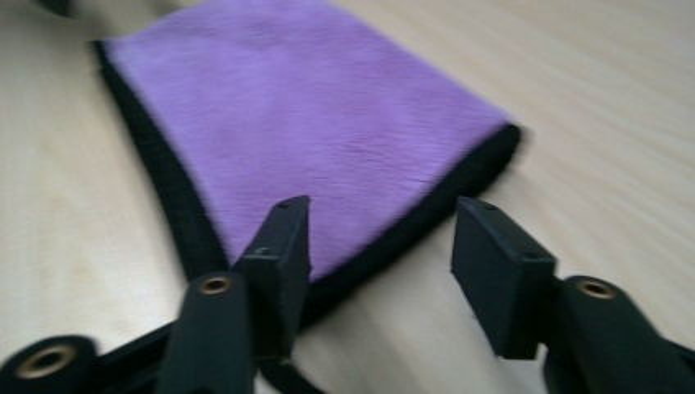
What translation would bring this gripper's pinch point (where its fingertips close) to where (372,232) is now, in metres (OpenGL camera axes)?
(0.002, -0.009, -0.039)

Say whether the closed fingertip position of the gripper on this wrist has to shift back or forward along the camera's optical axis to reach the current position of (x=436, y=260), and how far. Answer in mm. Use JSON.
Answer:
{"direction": "forward", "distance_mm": 41}

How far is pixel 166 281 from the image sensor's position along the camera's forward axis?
0.466 feet

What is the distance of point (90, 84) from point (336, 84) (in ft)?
0.49

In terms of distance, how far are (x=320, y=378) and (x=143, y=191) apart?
0.12 meters

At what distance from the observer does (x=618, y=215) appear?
0.17 m

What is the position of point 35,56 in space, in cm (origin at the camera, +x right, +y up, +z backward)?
(-20.3, 9.1, -23.0)

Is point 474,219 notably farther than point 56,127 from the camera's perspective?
No

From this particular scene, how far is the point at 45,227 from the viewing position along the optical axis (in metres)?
0.15

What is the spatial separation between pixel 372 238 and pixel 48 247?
13.7 cm

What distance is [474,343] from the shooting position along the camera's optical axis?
0.13m

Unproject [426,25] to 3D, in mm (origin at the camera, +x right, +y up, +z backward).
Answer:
(61, 130, -271)

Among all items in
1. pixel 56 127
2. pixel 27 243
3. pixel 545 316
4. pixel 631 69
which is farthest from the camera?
pixel 631 69

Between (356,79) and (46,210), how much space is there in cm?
16.7

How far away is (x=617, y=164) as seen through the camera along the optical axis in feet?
0.62

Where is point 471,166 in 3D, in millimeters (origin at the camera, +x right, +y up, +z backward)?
(58, 14, -167)

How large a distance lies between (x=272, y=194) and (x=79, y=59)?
0.591ft

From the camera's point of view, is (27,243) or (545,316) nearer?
(545,316)

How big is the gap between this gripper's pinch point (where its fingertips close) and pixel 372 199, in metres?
0.05

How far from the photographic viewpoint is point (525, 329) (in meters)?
0.07

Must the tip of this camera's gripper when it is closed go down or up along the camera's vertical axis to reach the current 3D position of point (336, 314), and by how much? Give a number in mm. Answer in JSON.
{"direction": "down", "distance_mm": 39}

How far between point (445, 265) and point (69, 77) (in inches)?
9.68

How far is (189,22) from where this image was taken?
23.3 centimetres

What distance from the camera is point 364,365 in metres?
0.13

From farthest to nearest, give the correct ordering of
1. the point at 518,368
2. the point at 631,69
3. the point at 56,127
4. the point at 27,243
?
the point at 631,69, the point at 56,127, the point at 27,243, the point at 518,368

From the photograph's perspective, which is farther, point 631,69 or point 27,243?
point 631,69

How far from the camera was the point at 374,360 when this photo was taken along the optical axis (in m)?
0.13
